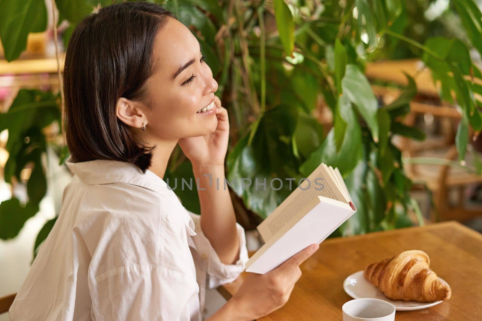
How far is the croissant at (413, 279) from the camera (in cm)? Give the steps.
Opposite edges: (367, 280), (444, 280)
Actual size ≈ 14.3 cm
Apparent size = 444 - 367 = 77 px
Focal length ≈ 580 px
Distance = focal length * actual size / apparent size = 580 * 14.3 / 77 = 107.7 cm
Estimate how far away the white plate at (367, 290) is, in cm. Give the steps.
Opposite edges: (345, 278), (426, 308)
Actual size ≈ 16.7 cm
Apparent size = sqrt((426 - 345)^2 + (308 - 278)^2) = 86 px
Distance = focal length * actual size / apparent size = 580 * 16.7 / 86 = 112.6 cm
